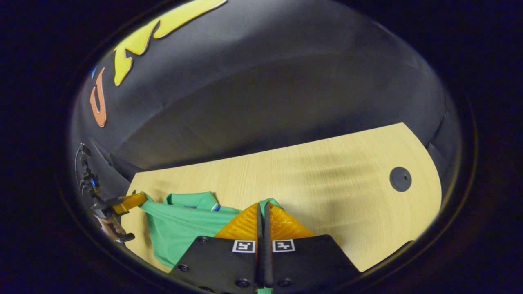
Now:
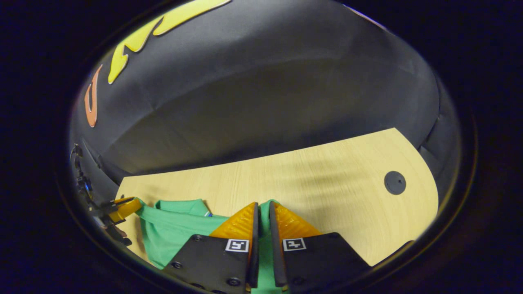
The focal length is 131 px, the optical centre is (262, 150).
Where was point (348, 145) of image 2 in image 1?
[355, 139]
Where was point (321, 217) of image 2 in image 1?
[325, 211]
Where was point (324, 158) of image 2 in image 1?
[330, 152]
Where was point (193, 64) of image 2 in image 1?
[197, 65]
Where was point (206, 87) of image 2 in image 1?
[212, 86]
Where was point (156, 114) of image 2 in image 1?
[166, 112]
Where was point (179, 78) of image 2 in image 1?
[186, 78]
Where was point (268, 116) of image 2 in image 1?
[274, 112]
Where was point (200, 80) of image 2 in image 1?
[206, 79]
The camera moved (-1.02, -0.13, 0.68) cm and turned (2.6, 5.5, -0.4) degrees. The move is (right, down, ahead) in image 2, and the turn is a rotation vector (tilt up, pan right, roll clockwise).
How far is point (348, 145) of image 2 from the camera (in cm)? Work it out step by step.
Match in image 1: (355, 139)
Lens distortion: too large to triangulate
Depth: about 22.3 cm
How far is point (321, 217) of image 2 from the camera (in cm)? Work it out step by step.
Match in image 1: (325, 211)
Lens distortion: too large to triangulate
Depth: about 14.6 cm
